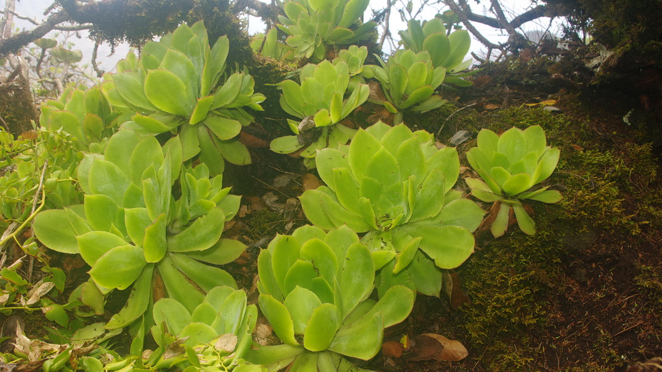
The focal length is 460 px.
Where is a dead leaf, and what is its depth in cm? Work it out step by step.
Pixel: (449, 348)
Endpoints: (424, 333), (464, 357)
Apparent size = √((464 - 424)² + (357 - 333)²) = 47 px
Actual size ≈ 7.8 cm
Depth = focal length · actual size / apparent size = 460 · 7.8 / 47 = 76.3 cm
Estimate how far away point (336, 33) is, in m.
1.148
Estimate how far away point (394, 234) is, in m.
0.838
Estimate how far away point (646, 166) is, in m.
0.914
